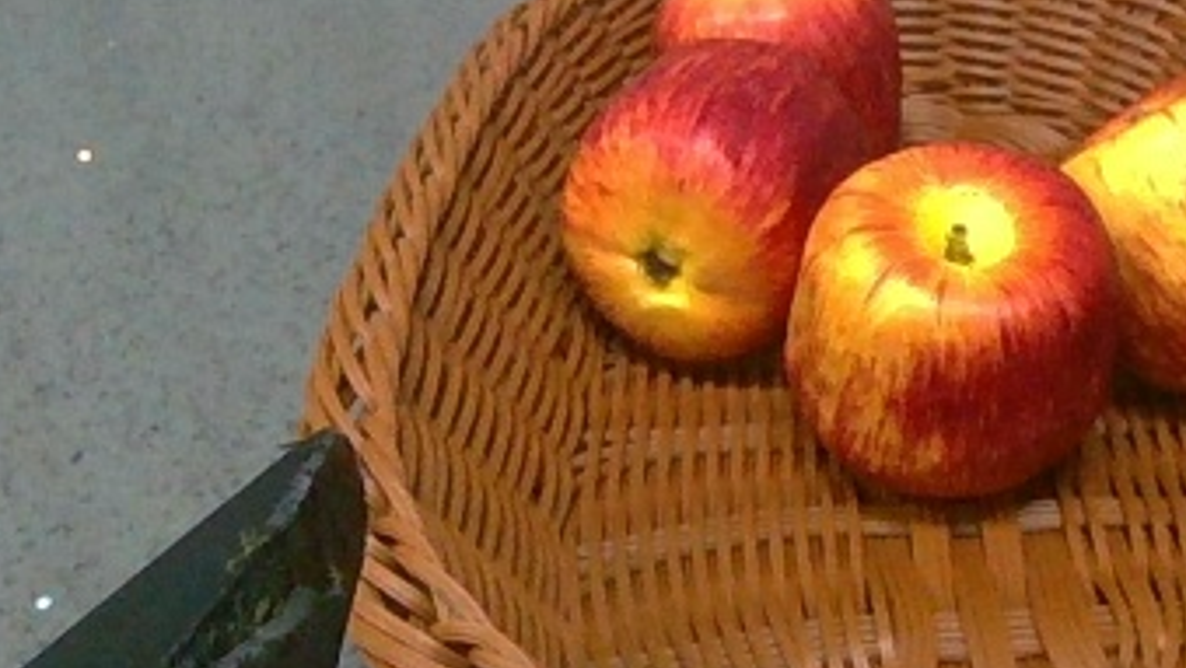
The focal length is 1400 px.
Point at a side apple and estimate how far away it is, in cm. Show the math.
Pixel: (704, 173)
Opposite edges: (630, 335), (774, 47)
Size in the image = √((774 − 630)² + (335 − 47)²) = 322 px
Physical size ≈ 7.3 cm
Distance = focal length × physical size ÷ size in the image = 1400 × 7.3 ÷ 322 = 31.7 cm
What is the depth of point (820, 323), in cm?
27.5
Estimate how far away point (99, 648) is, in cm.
7.5
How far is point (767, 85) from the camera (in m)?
0.31
